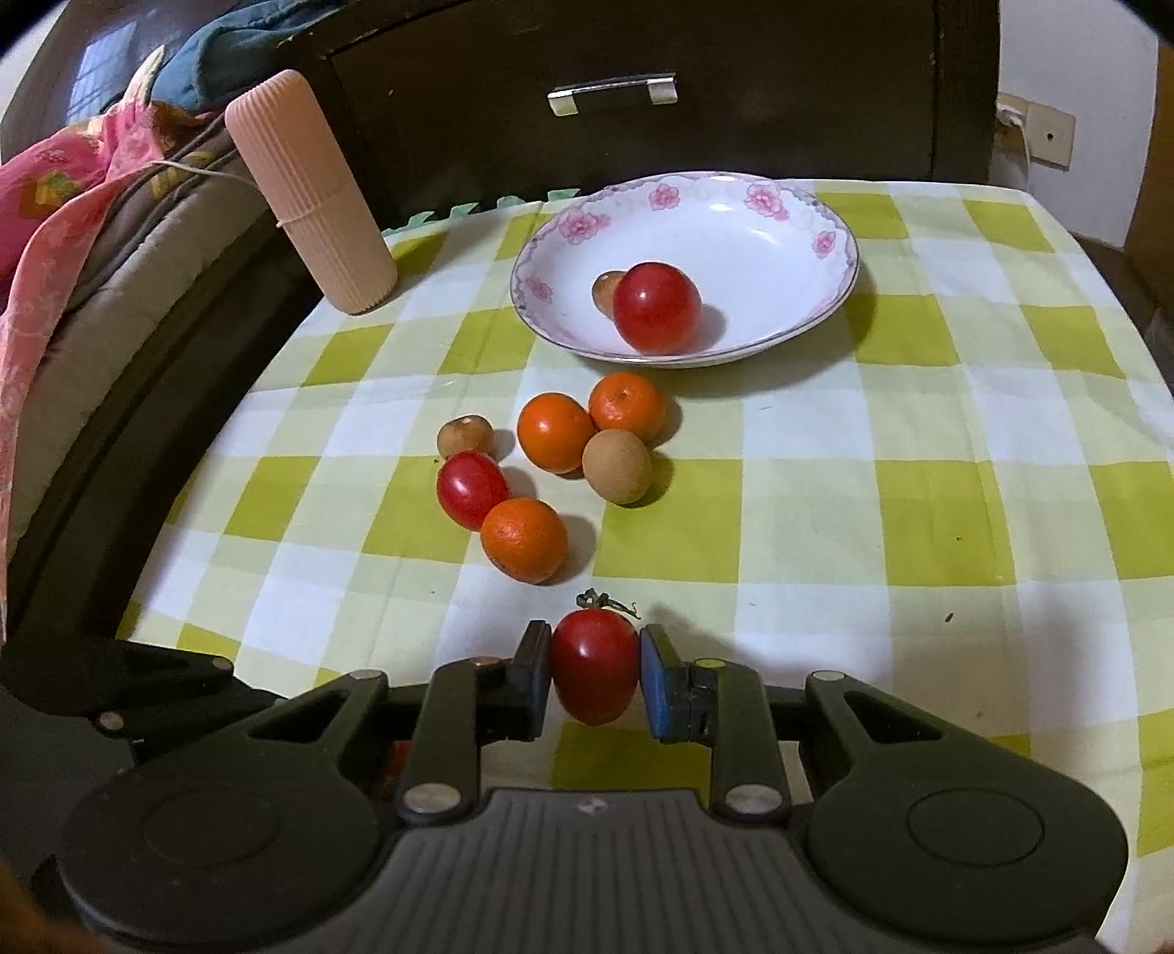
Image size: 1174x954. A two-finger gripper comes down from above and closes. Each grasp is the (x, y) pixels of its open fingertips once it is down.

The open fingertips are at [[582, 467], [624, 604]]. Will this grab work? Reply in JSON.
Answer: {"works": false, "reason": "misses"}

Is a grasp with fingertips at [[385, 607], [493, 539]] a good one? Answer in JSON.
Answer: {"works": false, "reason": "finger_hits_object"}

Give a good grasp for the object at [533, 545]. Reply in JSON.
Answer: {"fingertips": [[474, 589], [591, 518]]}

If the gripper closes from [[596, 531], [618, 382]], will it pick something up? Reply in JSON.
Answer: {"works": false, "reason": "blocked"}

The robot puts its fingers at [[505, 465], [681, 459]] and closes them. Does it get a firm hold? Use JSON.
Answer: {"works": true}

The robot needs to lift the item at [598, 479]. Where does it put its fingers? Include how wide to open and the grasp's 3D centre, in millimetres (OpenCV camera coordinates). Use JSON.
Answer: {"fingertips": [[497, 463], [691, 461]], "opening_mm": 86, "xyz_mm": [-1, -20, 229]}

